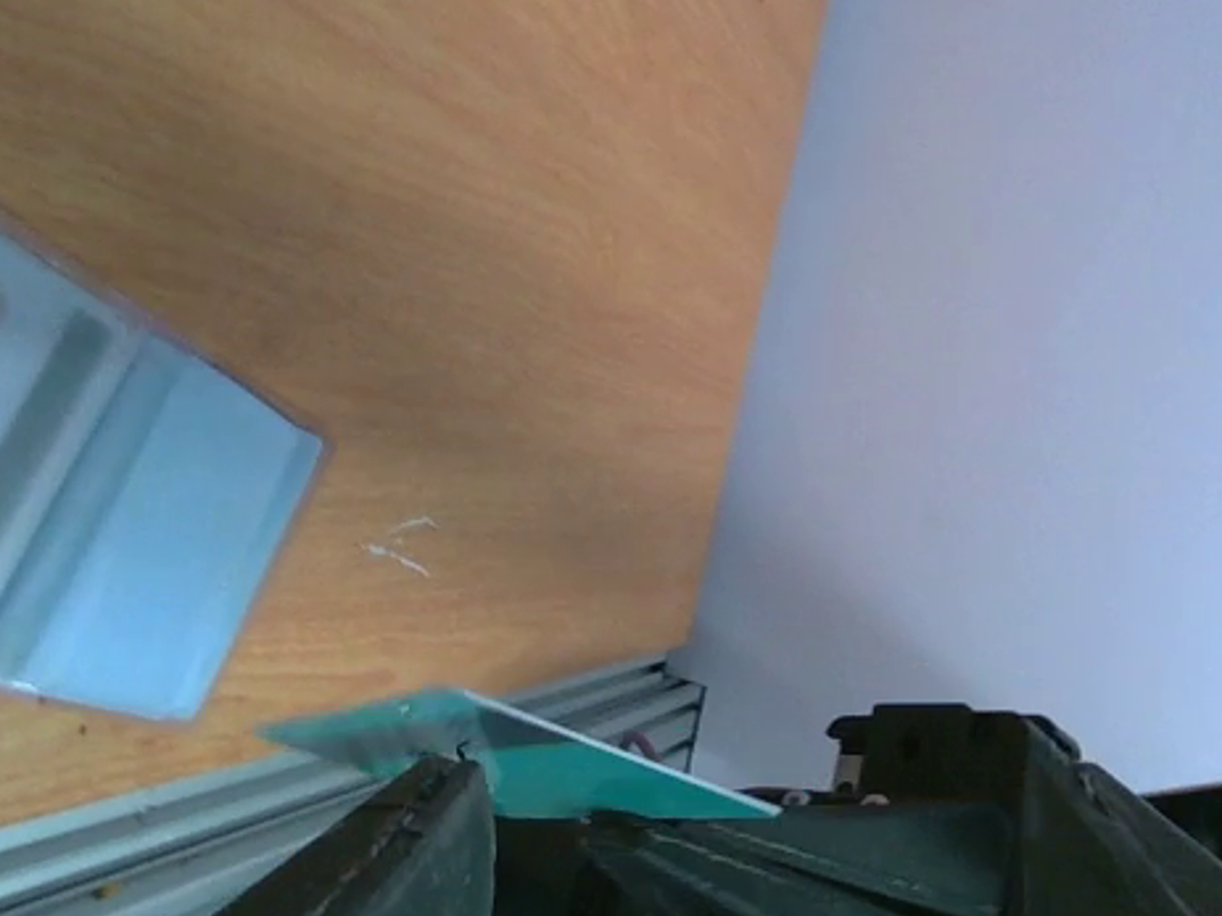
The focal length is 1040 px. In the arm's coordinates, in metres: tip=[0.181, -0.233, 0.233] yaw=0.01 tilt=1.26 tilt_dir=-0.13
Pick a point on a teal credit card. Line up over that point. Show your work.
Teal credit card: at (545, 772)
Spot straight below the gripper: left of the image
Offset right in the image ≈ 0.027 m
Offset up in the image ≈ -0.042 m
Image right, in the arm's axes = (cos(yaw), sin(yaw)) = (cos(0.01), sin(0.01)) = (1.000, 0.010)
Image up, in the arm's axes = (-sin(yaw), cos(yaw)) = (-0.010, 1.000)
Move = offset right · image right + offset up · image up = 0.027 · (1.000, 0.010) + (-0.042) · (-0.010, 1.000) = (0.027, -0.042) m
Target = tip + move = (0.181, -0.233) + (0.027, -0.042) = (0.208, -0.275) m
Distance to move = √(0.027² + (-0.042)²) = 0.050 m
Lined up already (within 0.02 m)? 0.050 ≥ 0.02, so no
